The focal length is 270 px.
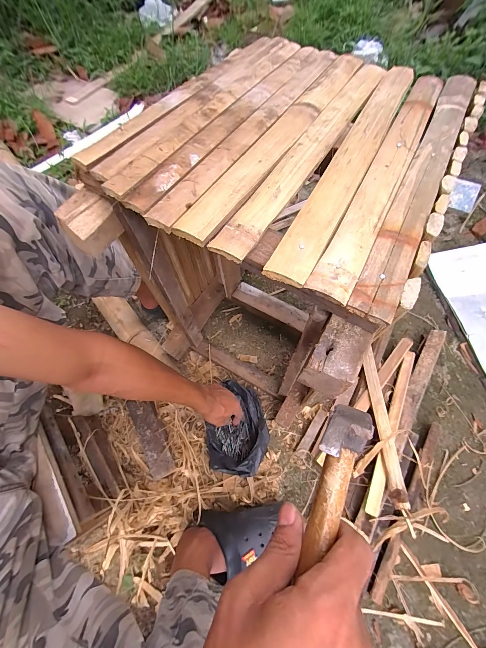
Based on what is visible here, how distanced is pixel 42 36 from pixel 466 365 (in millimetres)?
2277

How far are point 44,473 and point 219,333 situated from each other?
469 mm

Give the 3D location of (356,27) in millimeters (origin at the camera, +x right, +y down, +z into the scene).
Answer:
(515, -1341, 1250)

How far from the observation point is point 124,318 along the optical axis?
0.721 metres

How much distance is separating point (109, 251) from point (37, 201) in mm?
146

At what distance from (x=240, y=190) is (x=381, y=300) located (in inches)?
6.56

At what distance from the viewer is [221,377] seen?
2.326ft

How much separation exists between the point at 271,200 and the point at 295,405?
0.458 meters

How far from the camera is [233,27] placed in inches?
65.43

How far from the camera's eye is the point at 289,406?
0.589 meters

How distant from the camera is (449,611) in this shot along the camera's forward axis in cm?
50.1

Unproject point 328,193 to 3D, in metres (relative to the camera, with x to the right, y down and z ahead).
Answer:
(0.082, -0.125, 0.260)

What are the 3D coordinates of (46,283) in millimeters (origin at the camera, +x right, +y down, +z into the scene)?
(-282, -58, 389)

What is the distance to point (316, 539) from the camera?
15.7cm

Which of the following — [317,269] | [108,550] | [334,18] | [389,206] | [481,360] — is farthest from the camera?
[334,18]

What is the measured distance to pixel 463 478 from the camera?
0.587m

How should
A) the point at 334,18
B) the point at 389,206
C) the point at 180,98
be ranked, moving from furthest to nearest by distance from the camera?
1. the point at 334,18
2. the point at 180,98
3. the point at 389,206

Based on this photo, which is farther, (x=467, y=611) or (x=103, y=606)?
(x=467, y=611)

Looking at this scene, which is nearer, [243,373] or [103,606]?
[103,606]

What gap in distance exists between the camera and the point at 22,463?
415 millimetres

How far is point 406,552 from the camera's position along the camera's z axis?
1.790 feet

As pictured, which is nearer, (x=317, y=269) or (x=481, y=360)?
(x=317, y=269)

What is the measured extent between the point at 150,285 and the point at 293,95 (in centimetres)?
37.8
